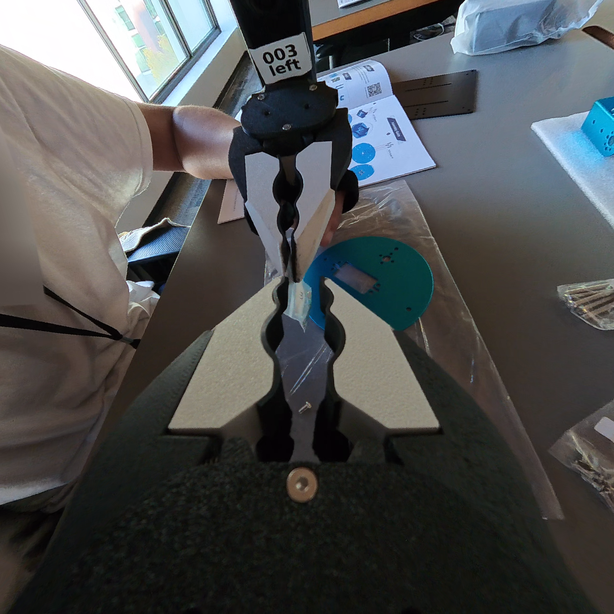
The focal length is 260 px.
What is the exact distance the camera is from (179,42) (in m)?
2.80

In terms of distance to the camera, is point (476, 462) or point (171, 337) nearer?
point (476, 462)

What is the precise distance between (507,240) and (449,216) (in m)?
0.06

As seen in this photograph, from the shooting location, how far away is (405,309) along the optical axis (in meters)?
0.22

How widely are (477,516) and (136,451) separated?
7.0 cm

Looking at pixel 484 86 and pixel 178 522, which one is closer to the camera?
pixel 178 522

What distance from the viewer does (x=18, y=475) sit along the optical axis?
0.900 ft

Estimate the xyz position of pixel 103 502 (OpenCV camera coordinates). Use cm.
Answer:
(-4.0, 3.8, 5.0)

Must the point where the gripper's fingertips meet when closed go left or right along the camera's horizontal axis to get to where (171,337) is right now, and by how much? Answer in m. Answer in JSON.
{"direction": "left", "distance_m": 0.140}

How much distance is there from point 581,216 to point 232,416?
0.32 meters

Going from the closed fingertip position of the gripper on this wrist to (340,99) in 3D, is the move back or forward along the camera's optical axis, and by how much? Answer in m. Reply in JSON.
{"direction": "forward", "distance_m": 0.290}

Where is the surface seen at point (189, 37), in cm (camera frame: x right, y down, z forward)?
(-137.0, -312.9, 299.5)

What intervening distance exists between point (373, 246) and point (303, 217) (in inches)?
4.82

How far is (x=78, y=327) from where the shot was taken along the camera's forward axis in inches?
13.35

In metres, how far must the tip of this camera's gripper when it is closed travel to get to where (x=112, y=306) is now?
0.39

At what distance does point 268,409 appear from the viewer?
0.07m

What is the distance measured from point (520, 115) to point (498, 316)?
29.7 cm

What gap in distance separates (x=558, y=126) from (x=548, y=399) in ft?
1.02

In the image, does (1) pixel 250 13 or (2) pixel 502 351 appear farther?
(2) pixel 502 351

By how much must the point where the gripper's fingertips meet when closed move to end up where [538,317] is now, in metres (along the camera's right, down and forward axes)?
(0.170, 0.023, 0.036)

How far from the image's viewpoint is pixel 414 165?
316 mm

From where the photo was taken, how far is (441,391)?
0.07 meters

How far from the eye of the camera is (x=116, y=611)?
0.119 feet

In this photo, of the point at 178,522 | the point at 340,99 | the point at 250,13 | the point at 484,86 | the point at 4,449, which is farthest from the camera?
the point at 340,99

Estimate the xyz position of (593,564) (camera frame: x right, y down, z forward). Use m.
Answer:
(0.137, 0.123, 0.123)

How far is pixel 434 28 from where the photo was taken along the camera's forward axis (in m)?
0.86

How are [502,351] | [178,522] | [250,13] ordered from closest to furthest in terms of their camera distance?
1. [178,522]
2. [250,13]
3. [502,351]
